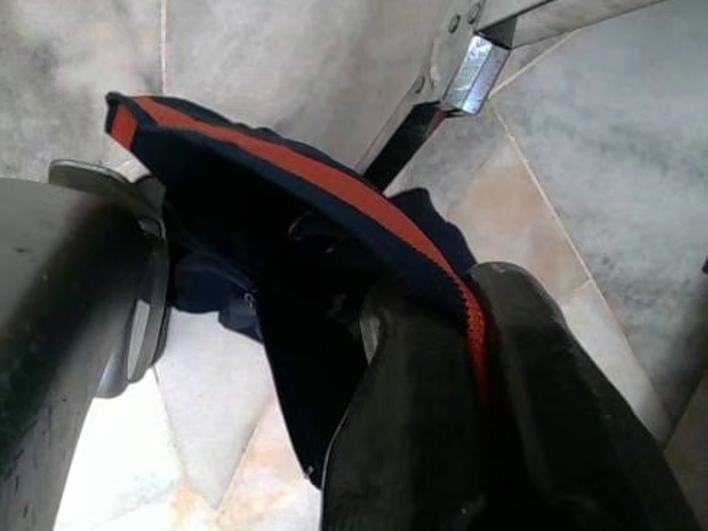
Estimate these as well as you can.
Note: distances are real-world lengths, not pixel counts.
Prompt: Measure the straight-line distance from point (649, 50) to point (615, 269). Tell me briefly.
Response: Looks like 23.4 cm.

Prompt: Quick check: how far is point (248, 408) from point (491, 209)? Tell me briefly.
Response: Approximately 32.1 cm.

Prompt: Depth to point (491, 209), please. Answer in a sentence.
Response: It's 60.1 cm away.

Prompt: Can you tell how far point (523, 196) is from the camera? Answer in a sentence.
Response: It's about 60.5 cm away.

Prompt: distance point (611, 248) and point (589, 68)
Answer in a sentence.
Response: It's about 19.6 cm.

Prompt: Estimate how far from the lens point (611, 248) is. Answer in a sentence.
Response: Point (611, 248) sits about 64.6 cm away.

